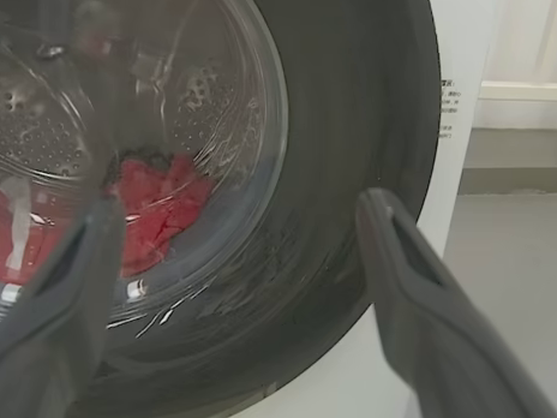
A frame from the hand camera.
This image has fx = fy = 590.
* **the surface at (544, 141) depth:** 167 cm.
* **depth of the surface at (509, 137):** 168 cm.
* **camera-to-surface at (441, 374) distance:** 7 cm.
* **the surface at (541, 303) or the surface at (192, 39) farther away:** The surface at (541, 303).
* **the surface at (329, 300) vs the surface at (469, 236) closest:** The surface at (329, 300).
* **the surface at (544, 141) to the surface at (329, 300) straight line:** 146 cm.
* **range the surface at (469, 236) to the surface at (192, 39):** 103 cm.
